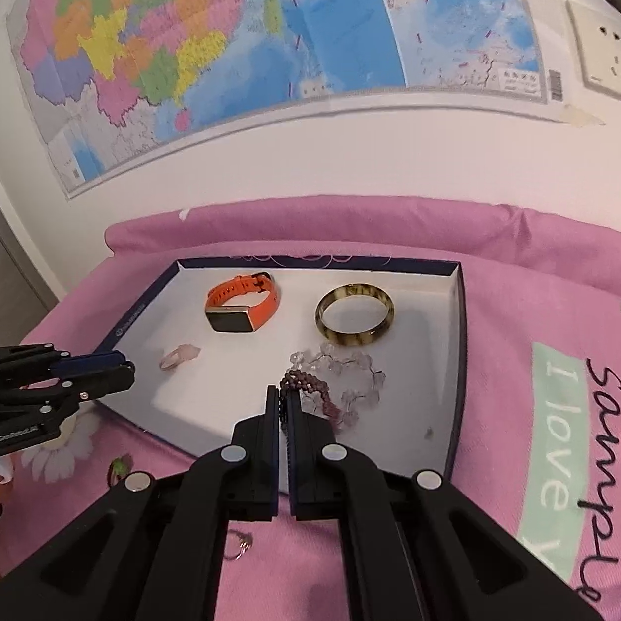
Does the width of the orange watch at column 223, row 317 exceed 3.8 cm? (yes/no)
Yes
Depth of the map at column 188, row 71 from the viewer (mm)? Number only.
263
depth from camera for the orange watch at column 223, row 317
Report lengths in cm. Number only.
25.0
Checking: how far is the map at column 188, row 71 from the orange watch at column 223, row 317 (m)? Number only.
0.305
